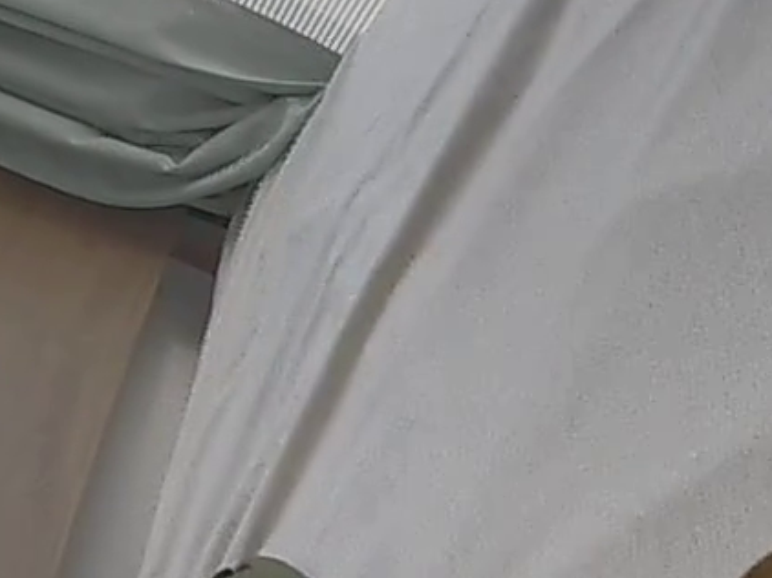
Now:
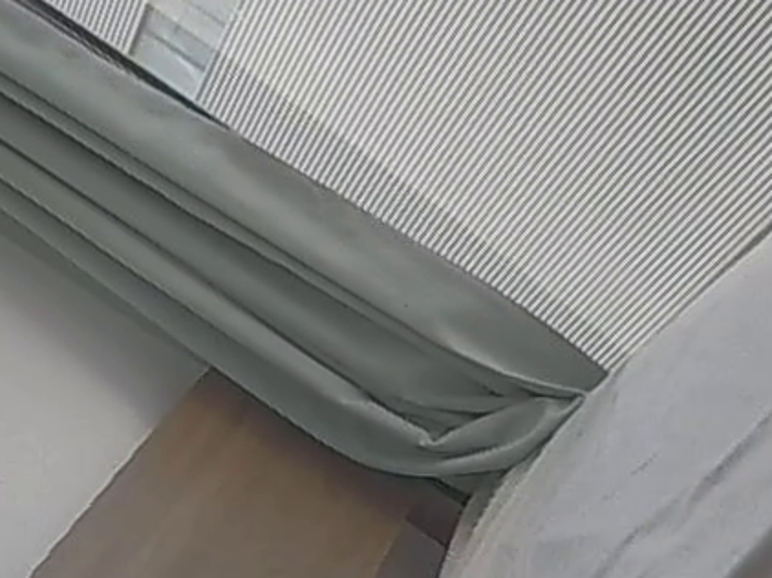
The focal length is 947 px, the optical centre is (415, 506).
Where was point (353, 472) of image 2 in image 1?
[104, 216]
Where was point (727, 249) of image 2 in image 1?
out of view
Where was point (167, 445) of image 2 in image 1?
out of view
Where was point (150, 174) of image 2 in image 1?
out of view
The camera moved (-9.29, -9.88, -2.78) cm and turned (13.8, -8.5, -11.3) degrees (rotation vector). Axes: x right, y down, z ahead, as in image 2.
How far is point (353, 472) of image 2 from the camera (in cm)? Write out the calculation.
Same point in image 1: (104, 216)
Lens distortion: too large to triangulate
Depth by eye ≈ 148.6 cm
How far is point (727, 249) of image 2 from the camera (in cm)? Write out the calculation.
Same point in image 1: out of view, so can't triangulate
Depth by eye ≈ 126.5 cm
